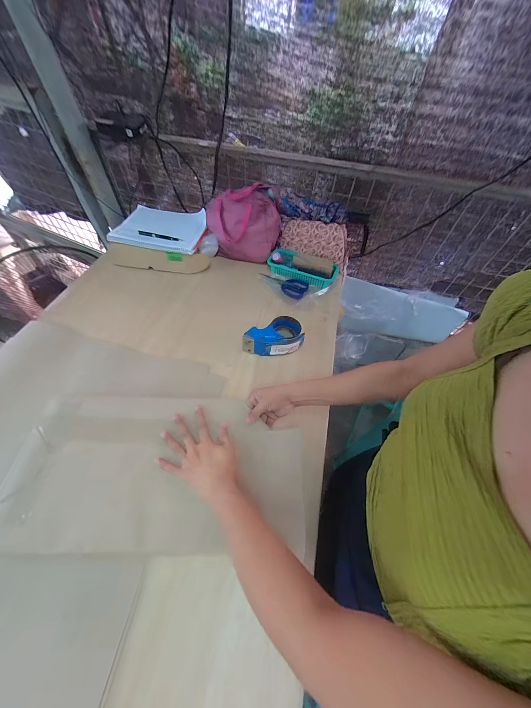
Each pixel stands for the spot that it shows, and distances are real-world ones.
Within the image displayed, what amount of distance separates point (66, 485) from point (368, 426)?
109.7 cm

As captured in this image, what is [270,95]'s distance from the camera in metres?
0.970

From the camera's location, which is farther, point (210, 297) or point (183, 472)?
point (210, 297)

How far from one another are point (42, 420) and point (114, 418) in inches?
5.60

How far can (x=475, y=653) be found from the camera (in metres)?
0.160

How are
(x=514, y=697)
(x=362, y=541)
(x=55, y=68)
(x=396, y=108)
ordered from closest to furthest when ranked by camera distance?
1. (x=514, y=697)
2. (x=362, y=541)
3. (x=55, y=68)
4. (x=396, y=108)

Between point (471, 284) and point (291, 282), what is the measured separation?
755 millimetres

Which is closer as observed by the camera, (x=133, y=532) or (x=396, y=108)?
(x=133, y=532)

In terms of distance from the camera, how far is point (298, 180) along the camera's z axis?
1099 millimetres

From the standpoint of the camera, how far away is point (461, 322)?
112.6 cm

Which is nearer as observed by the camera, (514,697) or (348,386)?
(514,697)

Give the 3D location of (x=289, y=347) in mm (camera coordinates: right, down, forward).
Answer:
(65, -18, 688)

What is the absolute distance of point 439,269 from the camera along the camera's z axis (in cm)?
115.8

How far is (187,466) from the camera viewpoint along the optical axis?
449mm

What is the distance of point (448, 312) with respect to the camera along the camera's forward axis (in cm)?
108.5

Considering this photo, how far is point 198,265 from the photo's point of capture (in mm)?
922

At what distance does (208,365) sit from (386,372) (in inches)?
17.25

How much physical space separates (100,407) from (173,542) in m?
0.302

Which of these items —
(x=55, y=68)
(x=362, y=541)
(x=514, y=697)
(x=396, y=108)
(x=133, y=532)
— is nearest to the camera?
(x=514, y=697)

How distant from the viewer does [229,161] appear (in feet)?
2.776

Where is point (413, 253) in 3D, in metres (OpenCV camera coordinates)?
(0.659, -0.446, 1.131)

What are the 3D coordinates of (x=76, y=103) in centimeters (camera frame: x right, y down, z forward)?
(-57.5, -76.2, 77.2)

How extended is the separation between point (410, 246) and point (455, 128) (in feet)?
1.507
